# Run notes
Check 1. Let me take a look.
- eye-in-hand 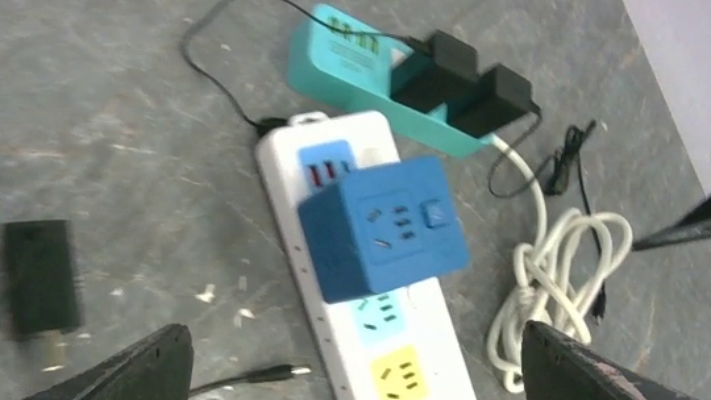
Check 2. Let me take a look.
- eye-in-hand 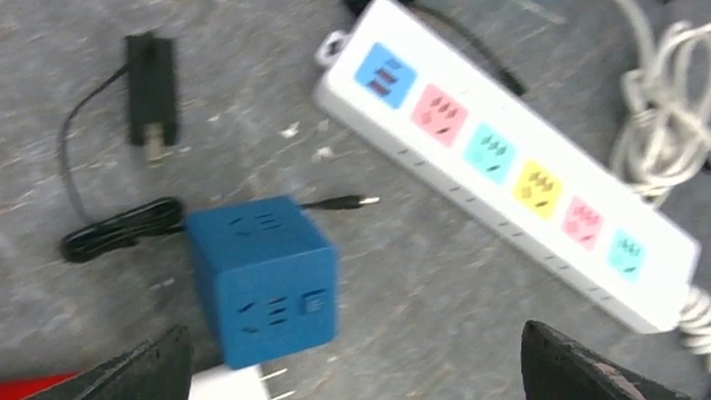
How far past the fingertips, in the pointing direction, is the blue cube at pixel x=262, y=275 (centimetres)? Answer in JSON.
{"value_cm": 7.8}
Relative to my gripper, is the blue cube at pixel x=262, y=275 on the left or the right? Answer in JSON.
{"value": "left"}
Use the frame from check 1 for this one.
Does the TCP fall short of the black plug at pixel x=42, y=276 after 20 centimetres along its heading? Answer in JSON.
{"value": false}
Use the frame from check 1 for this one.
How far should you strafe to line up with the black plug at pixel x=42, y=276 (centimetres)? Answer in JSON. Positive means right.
{"right_cm": -13.3}
